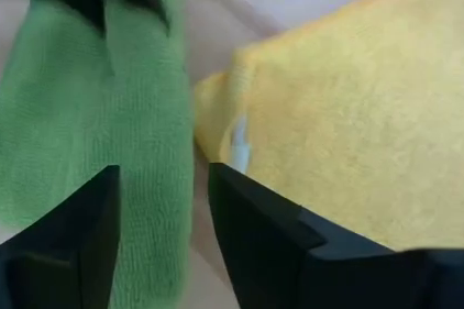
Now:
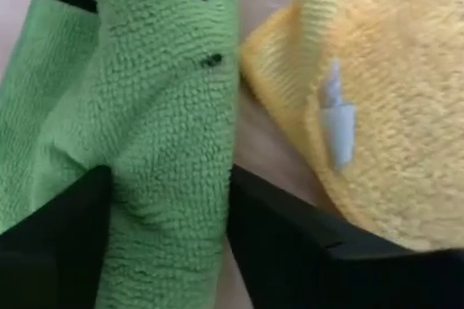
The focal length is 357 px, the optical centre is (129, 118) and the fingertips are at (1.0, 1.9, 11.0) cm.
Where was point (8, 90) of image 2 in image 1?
[5, 94]
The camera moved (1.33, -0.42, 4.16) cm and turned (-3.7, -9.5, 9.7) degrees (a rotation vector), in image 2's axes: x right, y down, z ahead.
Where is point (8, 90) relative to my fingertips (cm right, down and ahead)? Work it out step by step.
Match in image 1: (5, 94)
Lens distortion: small
Corrected for the turn = (5, 94) rotated by (3.7, 9.5, -9.7) degrees = (64, 88)
Disparity in x = 64 - 8 = 56 px
Pixels from centre = 64 - 129 = -65 px
Depth = (focal length × move right - pixels from centre × move ahead) / disparity = (357 × 1.33 - (-65) × 4.16) / 56 = (474.81 - (-270.4)) / 56 = 745.21 / 56 = 13.3 cm
Right of the camera = (x - centre x) × depth / focal length = (8 - 129) × 13.3 / 357 = -4.5 cm
Down from the camera = (y - centre y) × depth / focal length = (90 - 118) × 13.3 / 357 = -1.0 cm
From the fingertips = (right, down, depth) - fingertips = (-4.5, -1.0, 13.3) - (1.0, 1.9, 11.0) = (-5.5, -2.9, 2.3) cm
Between the fingers? no
